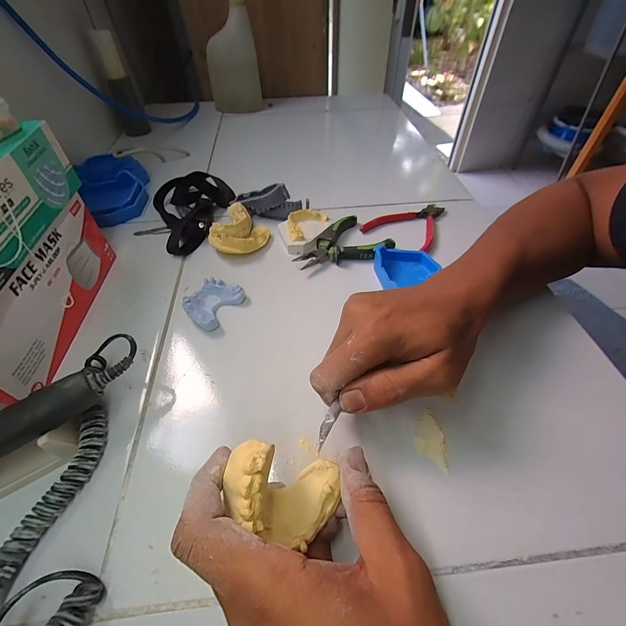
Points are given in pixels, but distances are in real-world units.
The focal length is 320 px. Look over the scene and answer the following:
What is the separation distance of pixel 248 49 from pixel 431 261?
592 millimetres

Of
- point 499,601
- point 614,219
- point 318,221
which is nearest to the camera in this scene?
point 499,601

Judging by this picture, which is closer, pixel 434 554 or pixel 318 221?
pixel 434 554

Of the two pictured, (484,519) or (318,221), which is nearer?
(484,519)

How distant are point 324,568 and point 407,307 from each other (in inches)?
6.14

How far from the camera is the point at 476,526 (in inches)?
8.10

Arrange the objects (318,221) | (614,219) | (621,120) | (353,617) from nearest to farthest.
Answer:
(353,617) < (614,219) < (318,221) < (621,120)

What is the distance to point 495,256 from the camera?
0.274 m

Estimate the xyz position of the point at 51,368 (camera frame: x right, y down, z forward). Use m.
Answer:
(-0.231, 0.049, 0.282)

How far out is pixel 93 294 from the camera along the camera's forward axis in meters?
0.333

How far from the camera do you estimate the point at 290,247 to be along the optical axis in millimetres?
381

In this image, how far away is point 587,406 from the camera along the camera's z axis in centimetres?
26.6

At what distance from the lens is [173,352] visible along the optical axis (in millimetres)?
292

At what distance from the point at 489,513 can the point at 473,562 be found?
3.1cm

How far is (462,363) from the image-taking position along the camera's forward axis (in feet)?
0.693

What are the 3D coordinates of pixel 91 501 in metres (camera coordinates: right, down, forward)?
(-0.152, 0.129, 0.219)

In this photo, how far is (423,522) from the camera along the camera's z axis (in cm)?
20.9

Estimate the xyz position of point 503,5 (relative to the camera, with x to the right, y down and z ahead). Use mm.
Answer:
(1141, -1838, 1910)

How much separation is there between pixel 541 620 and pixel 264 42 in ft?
2.961

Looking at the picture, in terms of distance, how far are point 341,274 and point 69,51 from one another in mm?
579

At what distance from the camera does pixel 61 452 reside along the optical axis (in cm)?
22.7

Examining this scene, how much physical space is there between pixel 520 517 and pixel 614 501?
0.067 meters

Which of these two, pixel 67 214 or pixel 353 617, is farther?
pixel 67 214
